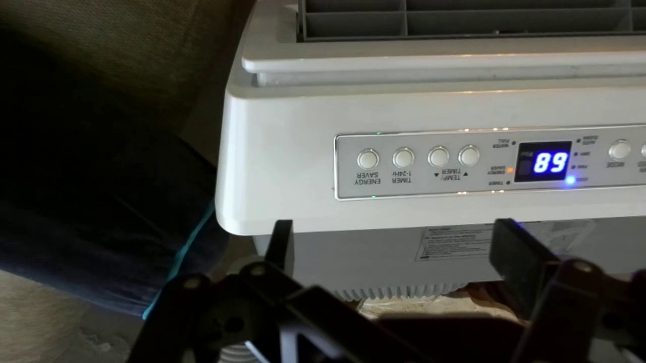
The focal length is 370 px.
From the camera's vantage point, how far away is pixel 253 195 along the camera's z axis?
268 mm

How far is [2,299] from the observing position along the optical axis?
0.472m

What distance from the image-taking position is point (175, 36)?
0.357 metres

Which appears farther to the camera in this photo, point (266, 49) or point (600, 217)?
point (600, 217)

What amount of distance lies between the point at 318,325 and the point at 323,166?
0.613 feet

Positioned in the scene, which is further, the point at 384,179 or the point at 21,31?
the point at 21,31

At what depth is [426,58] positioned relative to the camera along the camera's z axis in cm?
25.5

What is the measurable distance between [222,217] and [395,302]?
0.514 metres

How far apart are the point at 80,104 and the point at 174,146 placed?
7.5cm

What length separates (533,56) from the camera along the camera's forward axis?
26.1 centimetres

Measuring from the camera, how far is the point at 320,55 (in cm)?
25.6

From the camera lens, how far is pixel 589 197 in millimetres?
289

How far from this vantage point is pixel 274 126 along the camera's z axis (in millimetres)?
254

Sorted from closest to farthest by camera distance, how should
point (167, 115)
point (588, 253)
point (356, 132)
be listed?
point (356, 132), point (588, 253), point (167, 115)

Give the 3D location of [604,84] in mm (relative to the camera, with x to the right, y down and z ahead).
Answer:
(200, -70, 265)

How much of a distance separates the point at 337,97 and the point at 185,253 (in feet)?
0.578

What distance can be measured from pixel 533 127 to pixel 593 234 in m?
0.152

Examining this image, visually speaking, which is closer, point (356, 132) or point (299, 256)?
point (356, 132)

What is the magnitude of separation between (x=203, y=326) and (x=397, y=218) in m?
0.202

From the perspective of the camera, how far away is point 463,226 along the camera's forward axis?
1.047 feet

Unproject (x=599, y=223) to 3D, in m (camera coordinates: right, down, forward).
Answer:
(0.244, 0.036, 0.329)

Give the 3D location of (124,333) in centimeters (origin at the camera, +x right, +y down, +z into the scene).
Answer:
(-64.1, 48.2, 118.8)

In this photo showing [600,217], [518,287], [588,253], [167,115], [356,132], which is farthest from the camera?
[167,115]
